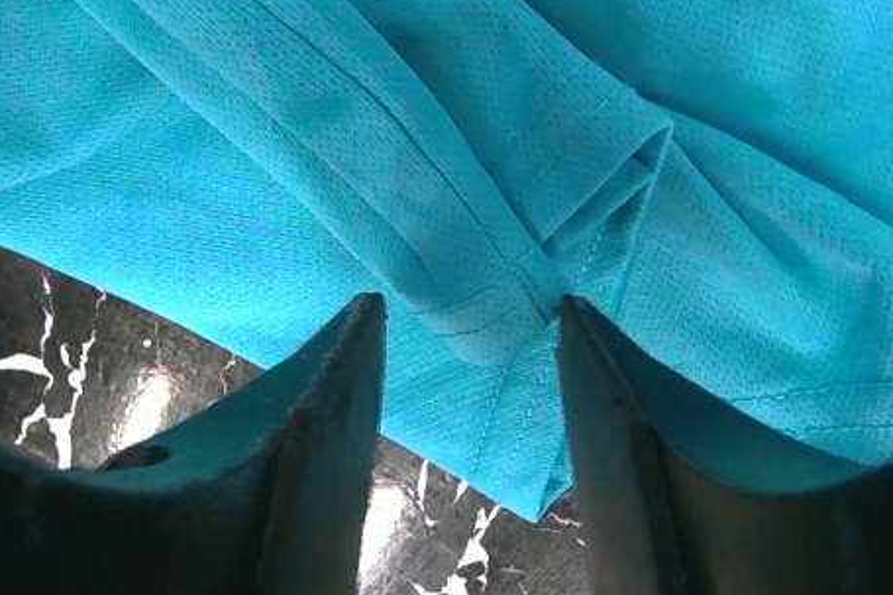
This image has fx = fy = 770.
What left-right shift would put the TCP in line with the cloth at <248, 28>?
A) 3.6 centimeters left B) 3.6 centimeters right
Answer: A) 3.6 centimeters left
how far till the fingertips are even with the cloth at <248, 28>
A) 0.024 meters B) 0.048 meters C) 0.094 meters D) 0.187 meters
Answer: A) 0.024 meters
